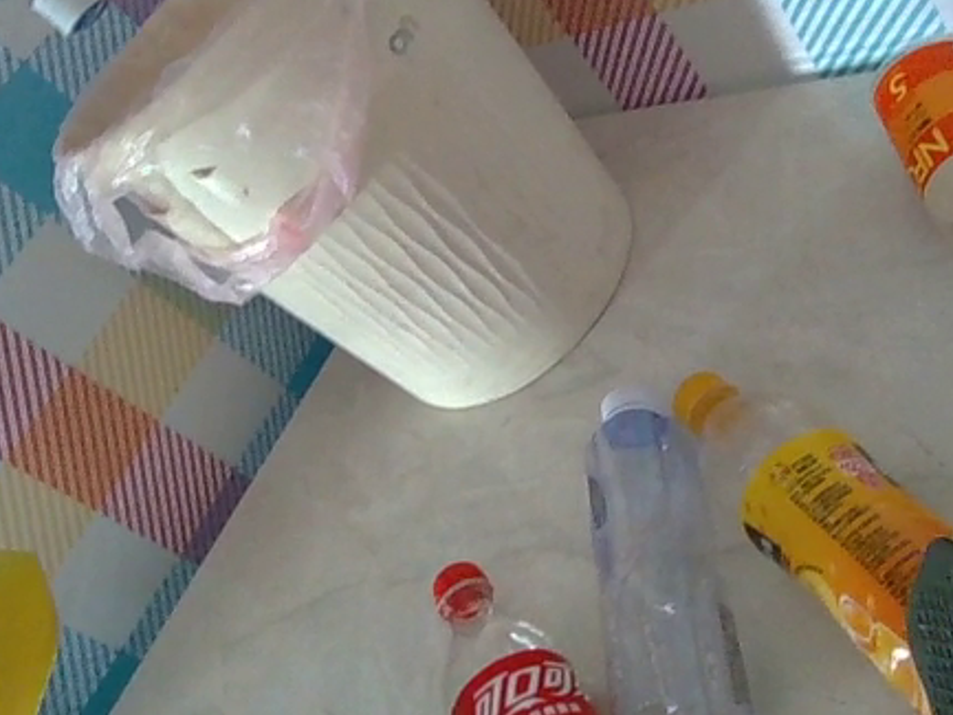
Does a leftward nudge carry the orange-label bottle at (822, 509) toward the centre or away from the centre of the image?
Toward the centre.

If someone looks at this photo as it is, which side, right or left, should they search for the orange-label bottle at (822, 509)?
Right.

